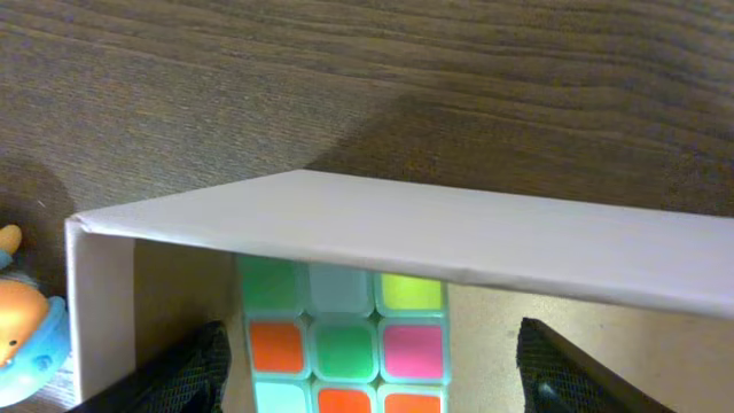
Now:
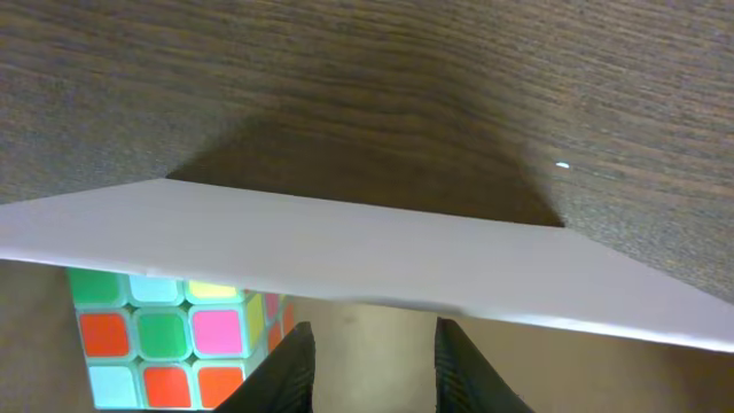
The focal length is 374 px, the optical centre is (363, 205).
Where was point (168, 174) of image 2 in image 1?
[306, 165]
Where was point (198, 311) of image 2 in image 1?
[390, 325]
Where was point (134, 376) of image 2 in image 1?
[307, 398]
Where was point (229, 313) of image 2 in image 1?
[430, 329]
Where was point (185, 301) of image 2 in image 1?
[374, 312]
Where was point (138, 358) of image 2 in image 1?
[312, 376]
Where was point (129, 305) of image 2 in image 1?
[306, 315]
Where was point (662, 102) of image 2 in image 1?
out of view
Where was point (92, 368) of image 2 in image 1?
[258, 385]
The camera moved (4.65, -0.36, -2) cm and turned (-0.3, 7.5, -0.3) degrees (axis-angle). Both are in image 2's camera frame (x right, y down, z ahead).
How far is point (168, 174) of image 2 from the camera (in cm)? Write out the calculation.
Same point in image 1: (306, 165)
Lens distortion: small
Corrected for the turn = (306, 165) rotated by (0.3, -7.5, 0.3) degrees = (255, 161)
Disparity in x = 255 - 168 = 87 px
Pixels from centre = 255 - 363 = -108 px
Depth = (focal length * move right - pixels from centre * move ahead) / disparity = (374 * 4.65 - (-108) * (-2)) / 87 = (1739.1 - 216) / 87 = 1523.1 / 87 = 17.5 cm
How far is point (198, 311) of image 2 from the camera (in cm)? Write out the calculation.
Same point in image 1: (390, 325)
Lens distortion: small
Corrected for the turn = (390, 325) rotated by (0.3, -7.5, 0.3) degrees = (340, 323)
Disparity in x = 340 - 198 = 142 px
Pixels from centre = 340 - 363 = -23 px
Depth = (focal length * move right - pixels from centre * move ahead) / disparity = (374 * 4.65 - (-23) * (-2)) / 142 = (1739.1 - 46) / 142 = 1693.1 / 142 = 11.9 cm
